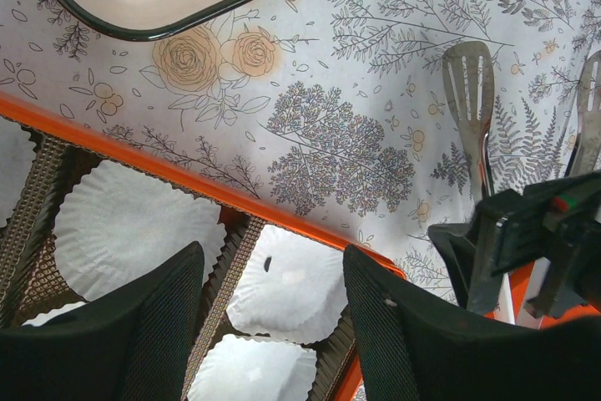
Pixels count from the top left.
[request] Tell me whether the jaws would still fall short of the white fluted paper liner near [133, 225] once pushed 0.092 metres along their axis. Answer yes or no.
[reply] no
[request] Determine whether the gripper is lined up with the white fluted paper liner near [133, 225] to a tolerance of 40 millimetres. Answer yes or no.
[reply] no
